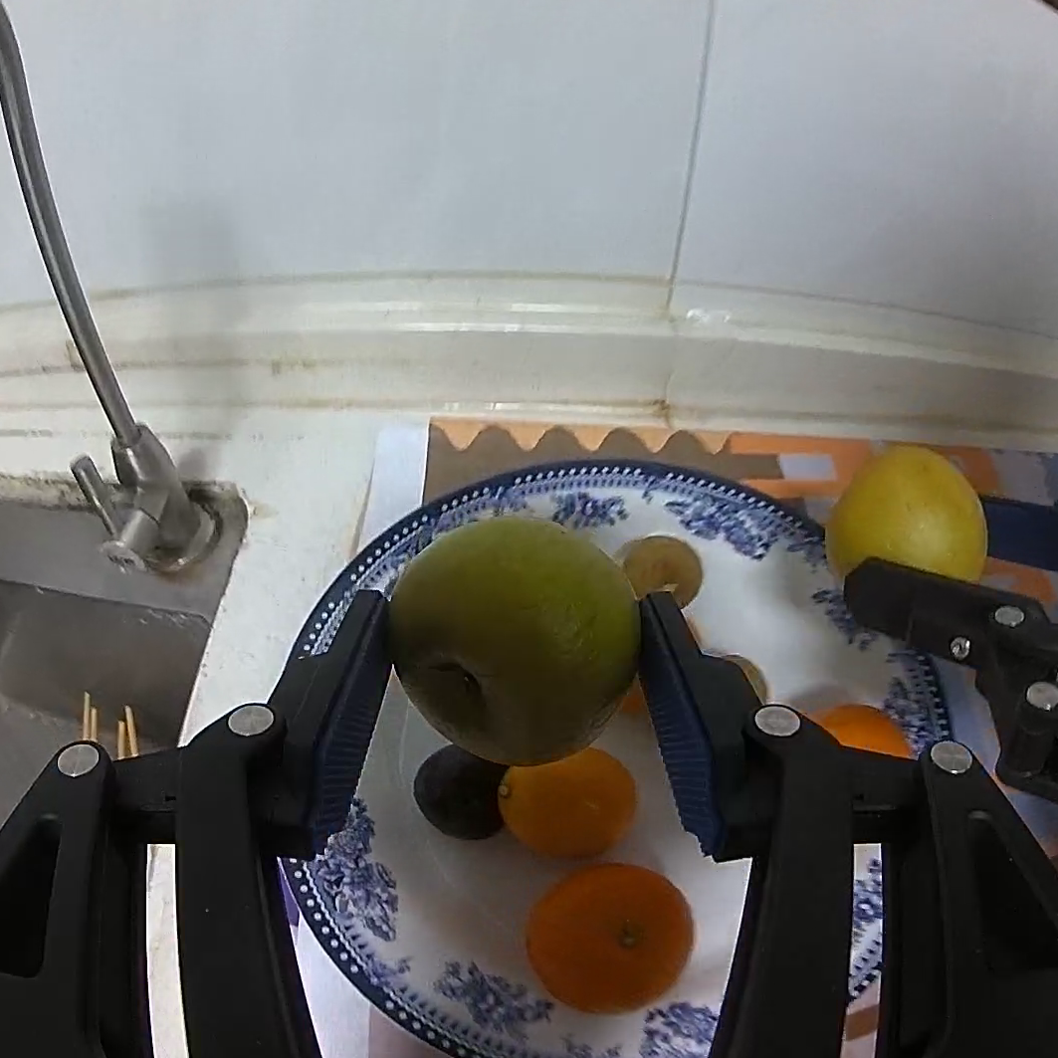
A grasp on the green apple at x=514, y=639 requires a jaw opening of about 0.04 m.
The picture puts the dark round fruit at x=455, y=793 at a depth of 0.14 m.
Looking at the small brownish fruit at x=662, y=566 and the blue-and-white plate at x=730, y=516, what sits nearer the lens is the small brownish fruit.
The distance between the camera and the yellow fruit at x=907, y=510 comes out to 0.13 m.
